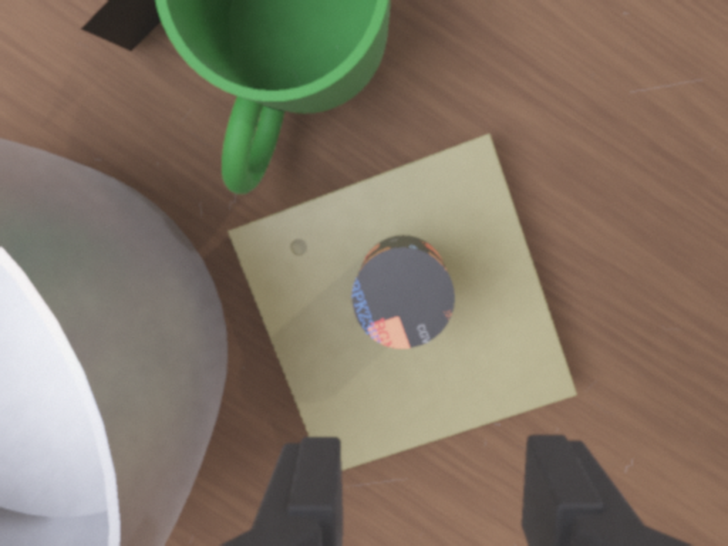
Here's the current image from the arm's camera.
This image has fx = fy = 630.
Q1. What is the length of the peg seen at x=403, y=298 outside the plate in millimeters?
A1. 46

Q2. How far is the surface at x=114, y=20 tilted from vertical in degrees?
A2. 0

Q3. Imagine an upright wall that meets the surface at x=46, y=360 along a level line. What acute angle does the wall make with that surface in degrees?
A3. 90

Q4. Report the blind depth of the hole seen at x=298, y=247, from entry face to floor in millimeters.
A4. 3

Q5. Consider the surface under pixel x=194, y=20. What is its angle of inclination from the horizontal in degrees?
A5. 88

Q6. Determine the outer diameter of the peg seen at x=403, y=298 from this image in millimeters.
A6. 38

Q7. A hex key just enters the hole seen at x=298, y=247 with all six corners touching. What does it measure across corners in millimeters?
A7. 7

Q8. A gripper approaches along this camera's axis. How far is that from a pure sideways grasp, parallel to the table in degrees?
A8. 80

